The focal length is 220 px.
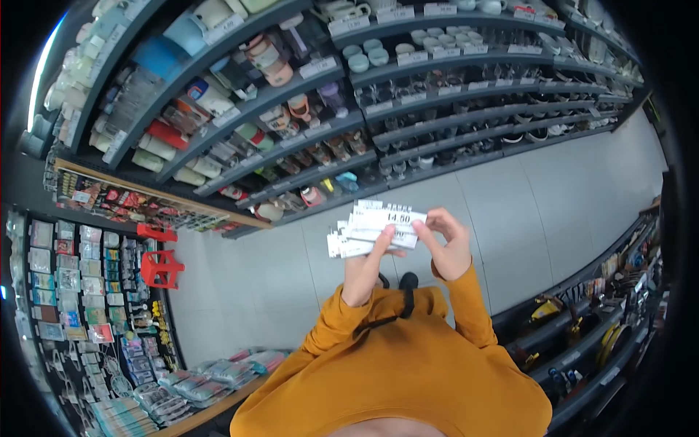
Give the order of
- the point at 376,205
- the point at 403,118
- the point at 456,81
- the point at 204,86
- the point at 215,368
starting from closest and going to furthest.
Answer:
the point at 376,205 → the point at 204,86 → the point at 456,81 → the point at 403,118 → the point at 215,368

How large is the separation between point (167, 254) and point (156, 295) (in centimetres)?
60.4

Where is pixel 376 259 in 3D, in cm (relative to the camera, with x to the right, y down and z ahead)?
(5.2, 4.7, 29.0)

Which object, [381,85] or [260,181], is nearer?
[381,85]

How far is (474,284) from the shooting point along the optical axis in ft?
0.92

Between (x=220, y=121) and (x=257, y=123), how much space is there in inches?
6.18

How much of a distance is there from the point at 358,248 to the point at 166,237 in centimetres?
292.7

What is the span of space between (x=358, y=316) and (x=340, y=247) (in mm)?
119

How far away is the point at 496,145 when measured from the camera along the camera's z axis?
1169 millimetres

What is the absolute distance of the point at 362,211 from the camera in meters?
0.29

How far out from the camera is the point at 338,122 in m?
0.78

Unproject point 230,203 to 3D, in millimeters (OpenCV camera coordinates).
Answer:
(-682, -125, 1308)

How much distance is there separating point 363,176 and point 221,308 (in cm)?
185.0

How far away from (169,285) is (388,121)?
2907 millimetres

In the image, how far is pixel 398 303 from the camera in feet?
1.83

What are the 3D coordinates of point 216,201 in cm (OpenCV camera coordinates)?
(-77.8, -14.3, 128.7)

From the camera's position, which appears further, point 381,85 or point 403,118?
point 403,118

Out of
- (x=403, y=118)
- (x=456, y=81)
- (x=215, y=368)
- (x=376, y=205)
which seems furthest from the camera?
(x=215, y=368)

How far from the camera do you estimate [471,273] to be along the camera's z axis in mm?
277

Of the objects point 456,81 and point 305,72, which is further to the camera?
point 456,81

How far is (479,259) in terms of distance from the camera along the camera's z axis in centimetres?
127.8

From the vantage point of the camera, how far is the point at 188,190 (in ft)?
3.09

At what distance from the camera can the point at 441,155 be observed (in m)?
1.22
